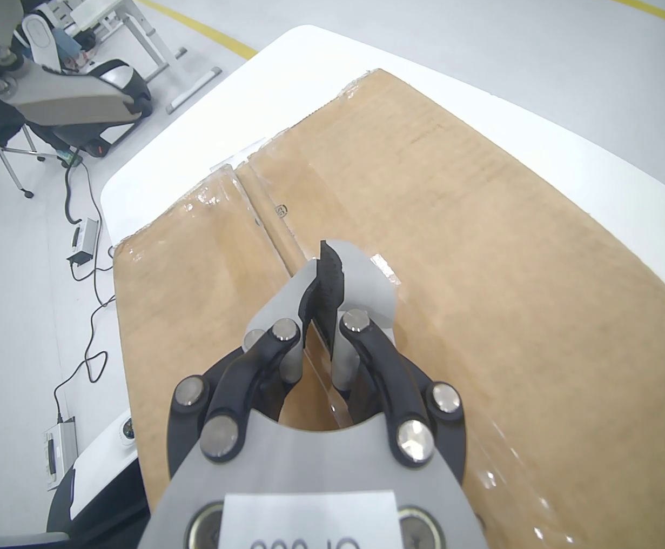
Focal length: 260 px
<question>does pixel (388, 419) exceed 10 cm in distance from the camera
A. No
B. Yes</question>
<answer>A. No</answer>
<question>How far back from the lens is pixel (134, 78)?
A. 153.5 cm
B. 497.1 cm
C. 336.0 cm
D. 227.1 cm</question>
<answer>A. 153.5 cm</answer>
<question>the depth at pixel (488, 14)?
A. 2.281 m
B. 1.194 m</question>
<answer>B. 1.194 m</answer>
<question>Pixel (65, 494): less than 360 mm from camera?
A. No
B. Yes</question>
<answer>A. No</answer>
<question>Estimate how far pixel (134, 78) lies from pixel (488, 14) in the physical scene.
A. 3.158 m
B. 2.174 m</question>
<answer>B. 2.174 m</answer>
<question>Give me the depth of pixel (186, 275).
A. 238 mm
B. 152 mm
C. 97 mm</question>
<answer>B. 152 mm</answer>
